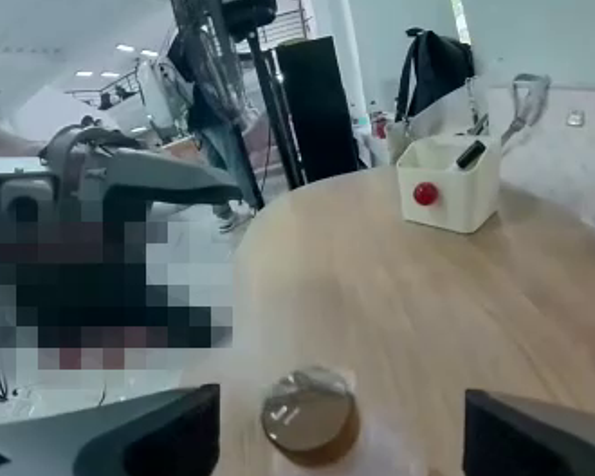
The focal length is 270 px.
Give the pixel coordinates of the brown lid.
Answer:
(311,415)

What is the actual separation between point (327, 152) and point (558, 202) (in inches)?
65.02

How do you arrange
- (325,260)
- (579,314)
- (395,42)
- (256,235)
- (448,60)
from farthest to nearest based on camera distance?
1. (395,42)
2. (448,60)
3. (256,235)
4. (325,260)
5. (579,314)

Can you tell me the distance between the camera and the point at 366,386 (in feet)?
0.571

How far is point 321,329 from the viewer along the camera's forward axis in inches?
9.45

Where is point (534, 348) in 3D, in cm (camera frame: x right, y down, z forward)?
(17.3, 8.1, 14.7)

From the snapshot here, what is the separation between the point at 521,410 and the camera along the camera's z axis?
0.046 metres

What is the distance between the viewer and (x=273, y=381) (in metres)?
0.203

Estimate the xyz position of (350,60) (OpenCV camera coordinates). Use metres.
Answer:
(0.482, -1.799, 2.489)

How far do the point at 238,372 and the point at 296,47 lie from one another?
6.002ft

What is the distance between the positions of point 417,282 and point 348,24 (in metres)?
3.024

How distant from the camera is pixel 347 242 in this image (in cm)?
38.1

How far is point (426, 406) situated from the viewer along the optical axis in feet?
0.477

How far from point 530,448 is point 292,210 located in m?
0.562

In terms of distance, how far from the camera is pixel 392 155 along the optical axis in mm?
750

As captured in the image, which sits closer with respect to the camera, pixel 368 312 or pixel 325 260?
pixel 368 312

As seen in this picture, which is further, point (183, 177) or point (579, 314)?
point (579, 314)

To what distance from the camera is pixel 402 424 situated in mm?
140
